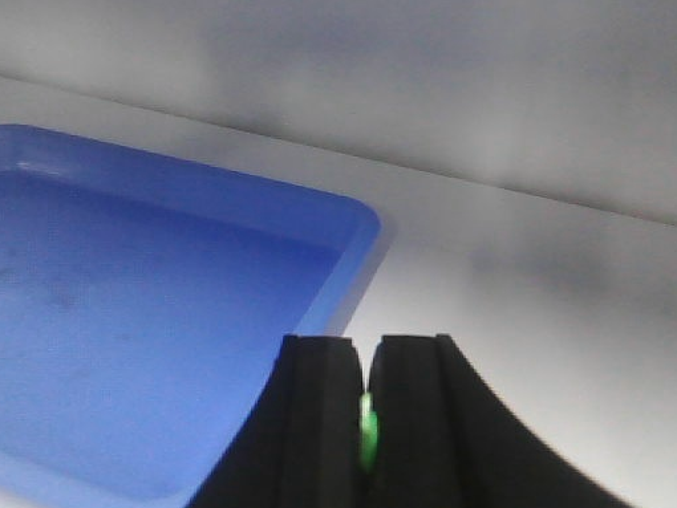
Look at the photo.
<question>Could you estimate how far the surface at <398, 474> is from the camera?</question>
<answer>86 millimeters</answer>
<question>Could you estimate how far the surface at <328, 236> is from the camera?</question>
<answer>442 millimeters</answer>
<question>Could you estimate how far the surface at <304, 65> is from the camera?</question>
<answer>563 millimeters</answer>
<question>Could you estimate how far the surface at <333, 230> is from the camera?</question>
<answer>440 millimeters</answer>
<question>Could you estimate how far the surface at <137, 427> is from the camera?</question>
<answer>313 millimeters</answer>
<question>Could you estimate how far the surface at <420, 311> is from the camera?</question>
<answer>400 millimeters</answer>
<question>does the camera sit more than 1300 millimeters from the surface at <276, 24></question>
<answer>no</answer>
<question>Roughly how far is the surface at <276, 24> from the surface at <328, 236> in the actual scene?</question>
<answer>220 millimeters</answer>
